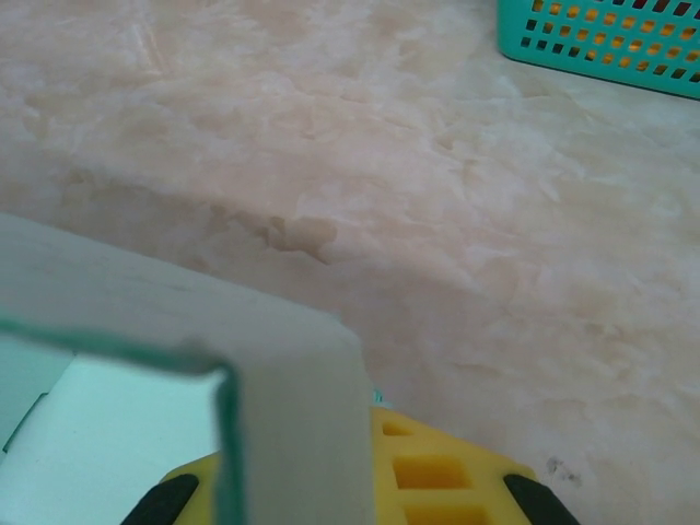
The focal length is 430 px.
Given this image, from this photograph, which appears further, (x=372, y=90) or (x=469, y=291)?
(x=372, y=90)

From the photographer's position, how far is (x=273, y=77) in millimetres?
309

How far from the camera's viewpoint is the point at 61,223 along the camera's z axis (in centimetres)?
24.4

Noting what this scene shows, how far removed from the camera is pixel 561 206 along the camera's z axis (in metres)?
0.240

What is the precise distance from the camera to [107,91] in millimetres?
306

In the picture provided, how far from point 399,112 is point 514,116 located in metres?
0.075

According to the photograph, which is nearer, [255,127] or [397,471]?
[397,471]

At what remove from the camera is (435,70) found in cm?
30.7

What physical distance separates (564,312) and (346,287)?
0.351 ft

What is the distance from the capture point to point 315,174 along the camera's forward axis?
0.258m

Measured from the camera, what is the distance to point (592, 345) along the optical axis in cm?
19.8

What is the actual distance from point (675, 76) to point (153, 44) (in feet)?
1.219

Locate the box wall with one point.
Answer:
[284, 361]

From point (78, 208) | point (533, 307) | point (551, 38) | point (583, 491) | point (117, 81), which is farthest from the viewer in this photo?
point (117, 81)

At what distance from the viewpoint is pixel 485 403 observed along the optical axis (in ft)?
0.610

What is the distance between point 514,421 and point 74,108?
33.5cm

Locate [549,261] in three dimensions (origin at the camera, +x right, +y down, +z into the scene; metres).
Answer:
(0.103, -0.003, 0.222)

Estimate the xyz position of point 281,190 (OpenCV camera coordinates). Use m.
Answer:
(-0.040, -0.045, 0.252)
